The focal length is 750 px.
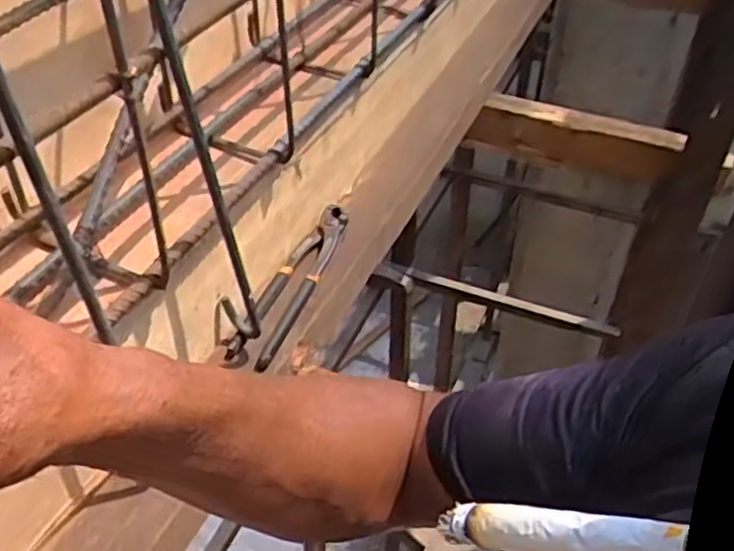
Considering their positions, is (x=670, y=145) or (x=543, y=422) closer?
(x=543, y=422)

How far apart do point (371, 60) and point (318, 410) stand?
534 mm

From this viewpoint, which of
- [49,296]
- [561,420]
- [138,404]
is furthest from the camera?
[49,296]

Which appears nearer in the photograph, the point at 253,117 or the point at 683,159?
the point at 253,117

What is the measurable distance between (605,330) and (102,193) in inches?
68.99

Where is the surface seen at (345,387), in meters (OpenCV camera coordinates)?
(-0.012, 0.061, 0.406)

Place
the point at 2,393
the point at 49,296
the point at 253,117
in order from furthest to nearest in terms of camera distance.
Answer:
the point at 253,117 → the point at 49,296 → the point at 2,393

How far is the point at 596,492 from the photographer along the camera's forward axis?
321 millimetres

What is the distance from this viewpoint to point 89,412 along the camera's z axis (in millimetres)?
246

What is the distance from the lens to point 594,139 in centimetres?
109.7

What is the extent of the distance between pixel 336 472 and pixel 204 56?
0.575 meters

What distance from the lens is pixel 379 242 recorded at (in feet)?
2.633

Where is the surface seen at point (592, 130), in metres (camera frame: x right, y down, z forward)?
(0.329, -0.213, 1.096)

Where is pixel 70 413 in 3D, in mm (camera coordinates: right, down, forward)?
(-95, 44, 239)

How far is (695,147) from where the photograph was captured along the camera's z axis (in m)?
1.053

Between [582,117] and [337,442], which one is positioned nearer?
[337,442]

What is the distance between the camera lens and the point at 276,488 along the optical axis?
351mm

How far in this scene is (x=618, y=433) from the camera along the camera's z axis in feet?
1.078

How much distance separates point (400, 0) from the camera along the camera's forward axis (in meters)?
0.988

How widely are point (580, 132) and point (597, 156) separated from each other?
4.7cm

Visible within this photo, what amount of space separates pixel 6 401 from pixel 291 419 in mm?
151

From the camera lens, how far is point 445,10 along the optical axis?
100.9 cm

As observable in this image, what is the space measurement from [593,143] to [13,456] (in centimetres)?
101.1
